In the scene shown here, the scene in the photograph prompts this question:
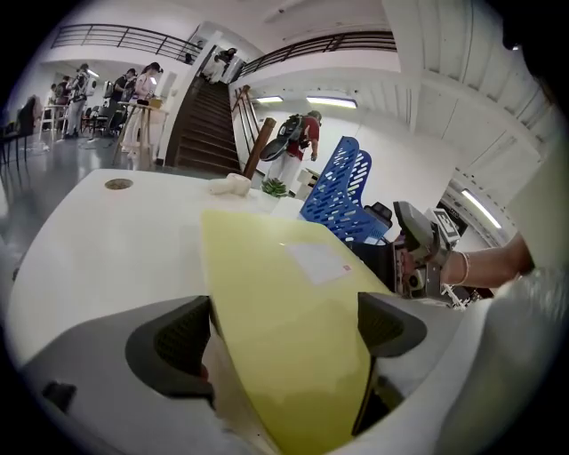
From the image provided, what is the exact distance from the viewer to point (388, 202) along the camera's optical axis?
2.016 meters

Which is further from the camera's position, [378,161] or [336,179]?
[378,161]

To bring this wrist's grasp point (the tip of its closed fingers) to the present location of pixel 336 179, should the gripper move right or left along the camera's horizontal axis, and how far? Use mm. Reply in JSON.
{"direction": "right", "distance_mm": 144}

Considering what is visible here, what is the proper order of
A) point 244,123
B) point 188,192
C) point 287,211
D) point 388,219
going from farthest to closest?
1. point 244,123
2. point 388,219
3. point 287,211
4. point 188,192

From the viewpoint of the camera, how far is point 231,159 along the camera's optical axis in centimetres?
239.0

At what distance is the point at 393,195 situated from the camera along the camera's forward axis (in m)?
1.946

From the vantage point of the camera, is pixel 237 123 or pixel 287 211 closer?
pixel 287 211

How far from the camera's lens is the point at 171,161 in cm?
145.5

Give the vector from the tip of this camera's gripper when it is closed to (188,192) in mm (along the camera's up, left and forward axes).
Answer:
(133, 219, 141)

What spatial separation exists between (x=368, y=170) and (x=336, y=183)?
0.380ft

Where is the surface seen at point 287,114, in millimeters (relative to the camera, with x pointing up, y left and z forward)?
(3497, -66, 3351)

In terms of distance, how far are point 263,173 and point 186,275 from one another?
174.09 inches

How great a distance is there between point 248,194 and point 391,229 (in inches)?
100.00

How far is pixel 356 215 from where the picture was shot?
11.78 inches

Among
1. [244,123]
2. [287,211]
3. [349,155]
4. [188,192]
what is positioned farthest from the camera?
[244,123]

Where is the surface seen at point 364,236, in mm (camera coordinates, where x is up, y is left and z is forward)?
(-18, -177, 276)

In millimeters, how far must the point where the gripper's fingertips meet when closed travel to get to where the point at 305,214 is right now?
370

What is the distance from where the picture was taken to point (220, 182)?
296 mm

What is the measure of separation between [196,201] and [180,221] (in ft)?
0.264

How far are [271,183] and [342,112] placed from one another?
11.604 ft

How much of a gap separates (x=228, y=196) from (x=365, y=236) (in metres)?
0.342

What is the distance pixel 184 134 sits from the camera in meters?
1.757

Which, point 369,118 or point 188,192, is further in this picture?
point 369,118

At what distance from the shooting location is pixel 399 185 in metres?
1.858

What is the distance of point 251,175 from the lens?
248.8cm

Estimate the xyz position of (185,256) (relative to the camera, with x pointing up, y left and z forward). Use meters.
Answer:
(-0.032, 0.115, 0.131)
